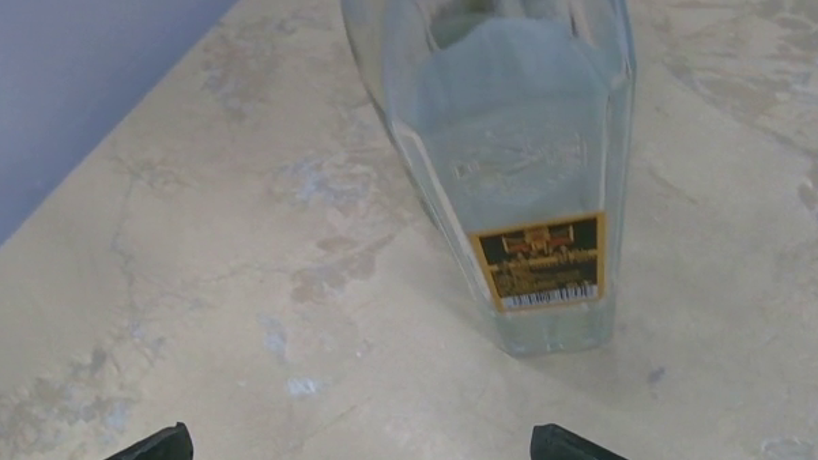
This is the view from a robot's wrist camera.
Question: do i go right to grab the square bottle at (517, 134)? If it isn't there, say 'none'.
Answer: Yes

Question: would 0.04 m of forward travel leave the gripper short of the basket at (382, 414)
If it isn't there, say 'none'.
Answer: none

